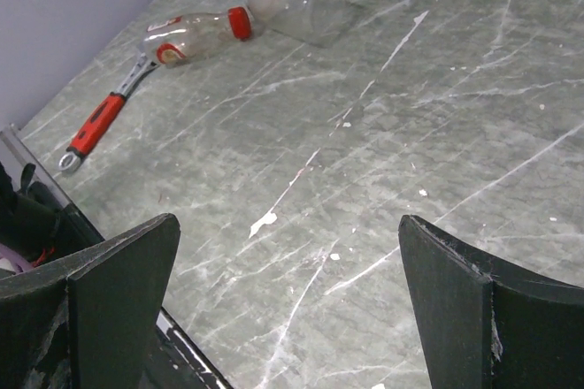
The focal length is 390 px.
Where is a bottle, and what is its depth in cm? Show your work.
Pixel: (182, 39)
Edges: (144, 50), (248, 20)
Span in pixels = sqrt((248 - 144)^2 + (50 - 20)^2) = 108 px
Real span: about 15.6 cm
Depth = focal length * real span / span in pixels = 390 * 15.6 / 108 = 56.3 cm
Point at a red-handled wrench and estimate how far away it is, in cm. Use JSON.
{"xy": [88, 134], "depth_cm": 53.0}
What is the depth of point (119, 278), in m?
0.103
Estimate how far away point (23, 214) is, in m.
0.412
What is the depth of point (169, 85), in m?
0.548
